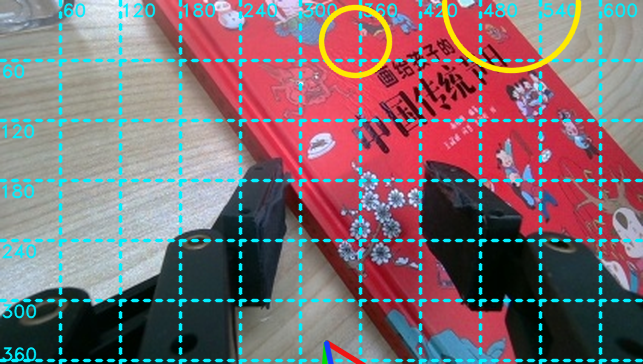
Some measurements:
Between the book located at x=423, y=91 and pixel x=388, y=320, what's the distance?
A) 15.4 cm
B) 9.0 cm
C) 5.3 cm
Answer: B) 9.0 cm
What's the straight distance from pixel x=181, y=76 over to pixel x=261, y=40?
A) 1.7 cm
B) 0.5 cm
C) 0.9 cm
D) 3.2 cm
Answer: D) 3.2 cm
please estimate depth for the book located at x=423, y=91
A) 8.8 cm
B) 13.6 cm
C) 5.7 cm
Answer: B) 13.6 cm
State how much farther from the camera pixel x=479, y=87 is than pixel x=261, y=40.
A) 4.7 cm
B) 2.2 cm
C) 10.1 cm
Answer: A) 4.7 cm
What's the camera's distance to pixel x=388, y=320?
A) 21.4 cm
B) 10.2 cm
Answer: B) 10.2 cm
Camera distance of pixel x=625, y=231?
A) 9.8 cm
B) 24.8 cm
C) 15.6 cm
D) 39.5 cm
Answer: C) 15.6 cm
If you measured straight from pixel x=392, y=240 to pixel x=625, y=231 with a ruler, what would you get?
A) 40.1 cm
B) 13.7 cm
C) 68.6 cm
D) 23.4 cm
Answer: B) 13.7 cm
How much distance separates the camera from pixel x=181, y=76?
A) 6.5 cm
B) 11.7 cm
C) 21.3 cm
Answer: B) 11.7 cm
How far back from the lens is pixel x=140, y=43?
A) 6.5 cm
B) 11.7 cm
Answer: B) 11.7 cm
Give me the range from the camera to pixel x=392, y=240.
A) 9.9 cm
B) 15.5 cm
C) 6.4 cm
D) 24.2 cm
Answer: A) 9.9 cm
